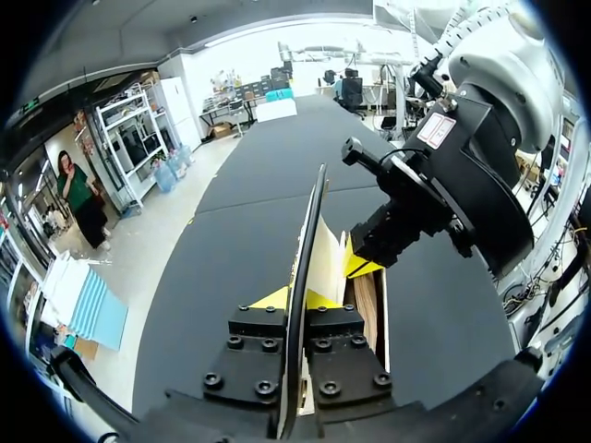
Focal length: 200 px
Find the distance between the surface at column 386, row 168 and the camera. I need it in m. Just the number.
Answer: 0.106
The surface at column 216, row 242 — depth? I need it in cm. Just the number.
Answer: 42.9
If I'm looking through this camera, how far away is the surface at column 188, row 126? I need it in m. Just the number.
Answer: 3.975
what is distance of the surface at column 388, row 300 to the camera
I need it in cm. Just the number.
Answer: 26.1
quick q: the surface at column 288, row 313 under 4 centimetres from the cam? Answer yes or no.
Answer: no
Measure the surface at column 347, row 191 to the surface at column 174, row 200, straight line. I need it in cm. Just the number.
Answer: 270.9
